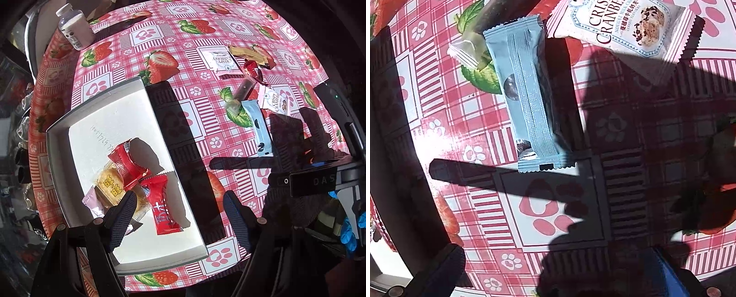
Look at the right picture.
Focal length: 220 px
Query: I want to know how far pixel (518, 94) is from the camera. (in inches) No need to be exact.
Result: 5 in
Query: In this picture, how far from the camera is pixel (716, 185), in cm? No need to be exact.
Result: 12 cm
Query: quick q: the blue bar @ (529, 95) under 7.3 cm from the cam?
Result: no
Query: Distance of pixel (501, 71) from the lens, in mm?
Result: 124 mm
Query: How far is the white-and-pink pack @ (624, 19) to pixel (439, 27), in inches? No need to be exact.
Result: 5 in
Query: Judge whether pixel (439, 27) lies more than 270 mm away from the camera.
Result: no
